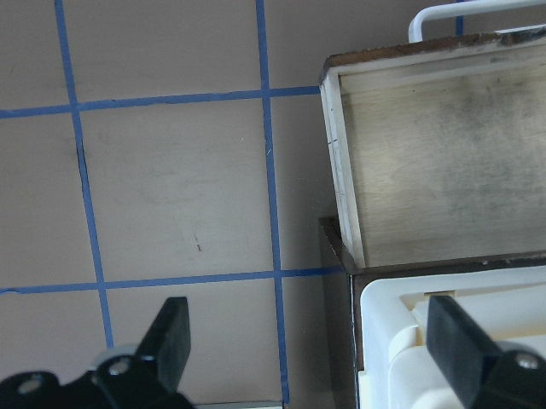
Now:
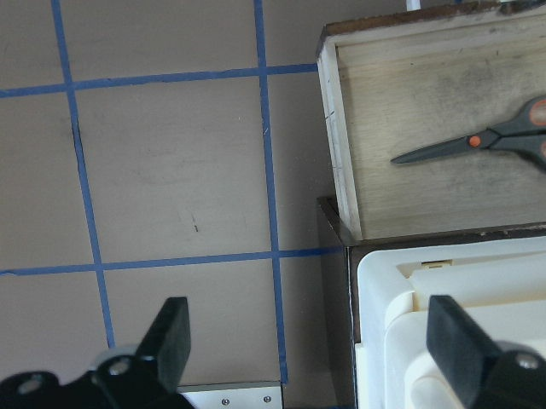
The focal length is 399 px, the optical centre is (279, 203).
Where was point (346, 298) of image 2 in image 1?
[349, 324]
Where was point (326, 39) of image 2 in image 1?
[329, 70]
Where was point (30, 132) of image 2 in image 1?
[35, 152]
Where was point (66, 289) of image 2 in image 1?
[69, 307]
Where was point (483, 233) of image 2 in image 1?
[485, 262]
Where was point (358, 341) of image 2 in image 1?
[361, 368]
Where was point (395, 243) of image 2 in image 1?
[398, 271]
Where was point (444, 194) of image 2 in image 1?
[446, 219]
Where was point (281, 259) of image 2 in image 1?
[283, 278]
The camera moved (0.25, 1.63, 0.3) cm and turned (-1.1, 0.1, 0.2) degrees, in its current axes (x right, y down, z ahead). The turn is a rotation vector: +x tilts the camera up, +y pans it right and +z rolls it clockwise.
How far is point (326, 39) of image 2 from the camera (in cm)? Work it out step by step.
Same point in image 1: (329, 70)
Lens distortion: small
Corrected for the turn = (329, 70) rotated by (1.1, -0.1, -0.2) degrees = (328, 61)
Disparity in y = 61 - 39 = 22 px
Pixels from centre = 61 - 203 = -142 px
Depth = (focal length * move down - pixels from centre * move ahead) / disparity = (399 * 1.63 - (-142) * 0.3) / 22 = (650.37 - (-42.6)) / 22 = 692.97 / 22 = 31.5 cm
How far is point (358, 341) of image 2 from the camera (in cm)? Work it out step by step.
Same point in image 1: (361, 368)
Lens distortion: small
Corrected for the turn = (361, 368) rotated by (1.1, -0.1, -0.2) degrees = (360, 359)
Disparity in y = 359 - 341 = 18 px
Pixels from centre = 359 - 203 = 156 px
Depth = (focal length * move down - pixels from centre * move ahead) / disparity = (399 * 1.63 - 156 * 0.3) / 18 = (650.37 - 46.8) / 18 = 603.57 / 18 = 33.5 cm
